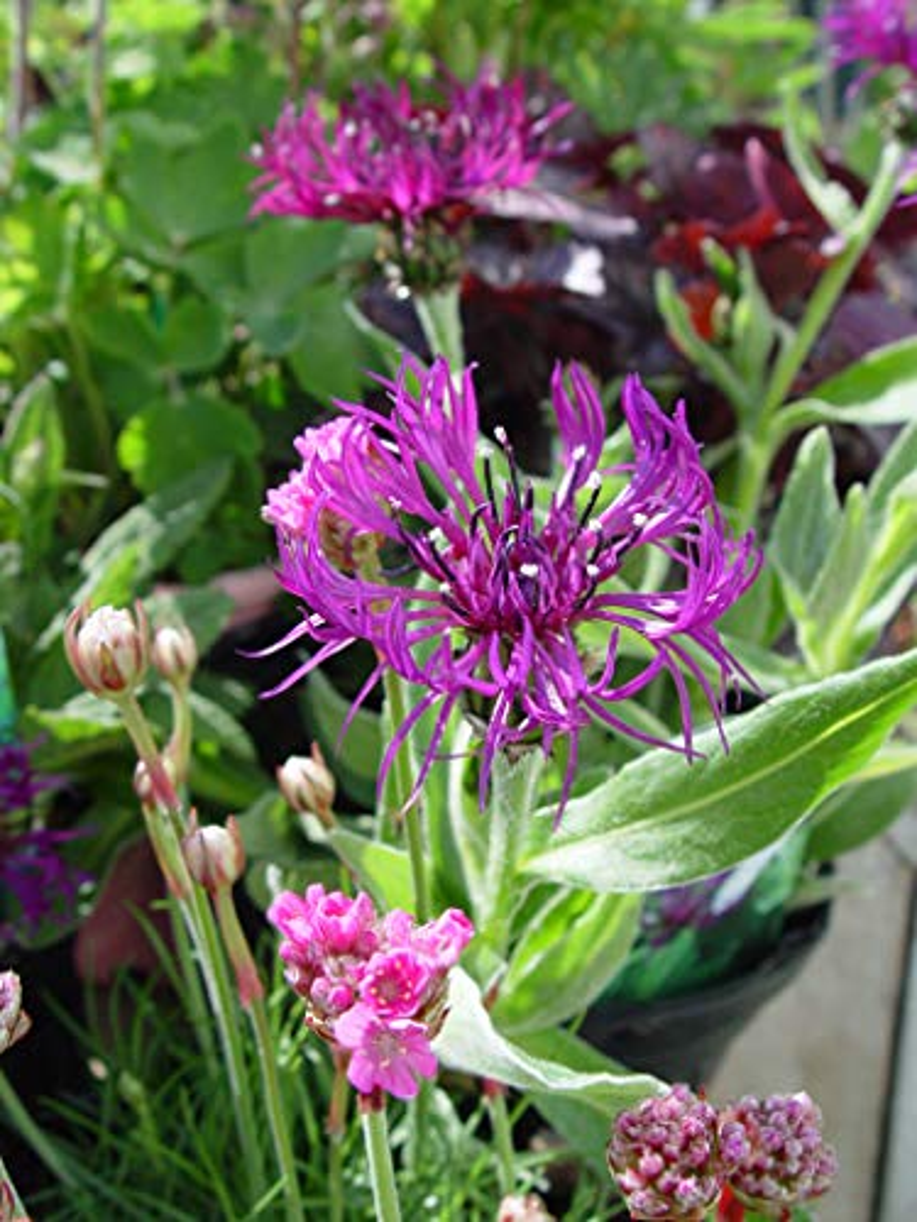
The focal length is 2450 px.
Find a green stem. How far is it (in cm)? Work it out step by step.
Location: (199, 937)
Opposite edges: (135, 697), (262, 1186)
Apparent size = sqrt((262 - 135)^2 + (1186 - 697)^2) = 505 px
True size: about 6.8 cm
Depth = focal length * true size / apparent size = 2450 * 6.8 / 505 = 33.0 cm
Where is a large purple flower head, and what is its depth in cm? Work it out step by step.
Location: (514, 563)
Opposite edges: (284, 514), (725, 607)
Apparent size = sqrt((725 - 284)^2 + (607 - 514)^2) = 451 px
True size: about 5.5 cm
Depth = focal length * true size / apparent size = 2450 * 5.5 / 451 = 29.9 cm
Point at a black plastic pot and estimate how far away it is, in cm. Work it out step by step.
Location: (703, 1010)
Opposite edges: (615, 1059), (827, 927)
Apparent size = sqrt((827 - 615)^2 + (1059 - 927)^2) = 250 px
True size: about 4.4 cm
Depth = focal length * true size / apparent size = 2450 * 4.4 / 250 = 43.1 cm
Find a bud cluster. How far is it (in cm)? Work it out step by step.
Location: (370, 981)
Opposite edges: (311, 885), (429, 1076)
Apparent size = sqrt((429 - 311)^2 + (1076 - 885)^2) = 225 px
True size: about 2.4 cm
Depth = focal length * true size / apparent size = 2450 * 2.4 / 225 = 26.1 cm
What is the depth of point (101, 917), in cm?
45.2
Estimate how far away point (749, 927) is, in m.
0.443
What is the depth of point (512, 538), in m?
0.298
